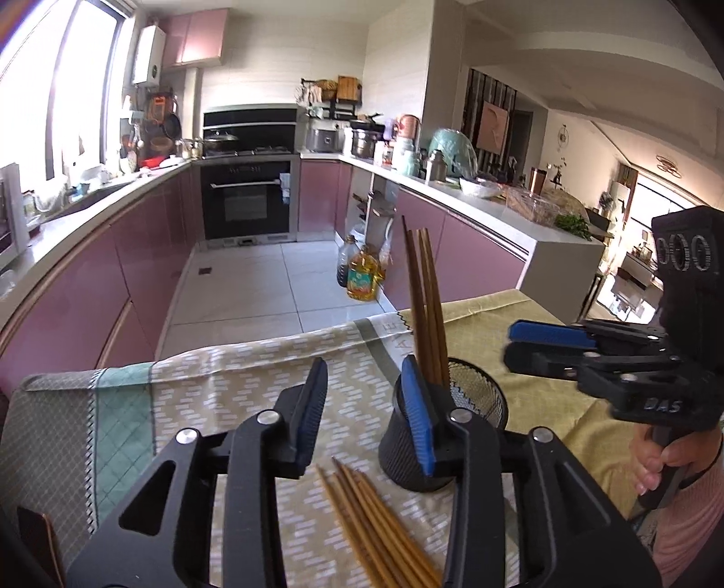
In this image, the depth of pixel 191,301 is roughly 1.52 m.
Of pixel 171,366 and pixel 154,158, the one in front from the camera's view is pixel 171,366.
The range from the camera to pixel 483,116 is 2.83 m.
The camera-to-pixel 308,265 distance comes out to 2.07 m.
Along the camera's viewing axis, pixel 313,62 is 1.97 m out.
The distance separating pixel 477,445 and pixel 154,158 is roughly 2.65 m.
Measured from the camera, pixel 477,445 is 0.06 m away.
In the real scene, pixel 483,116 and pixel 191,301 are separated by 3.76 m, point to point.
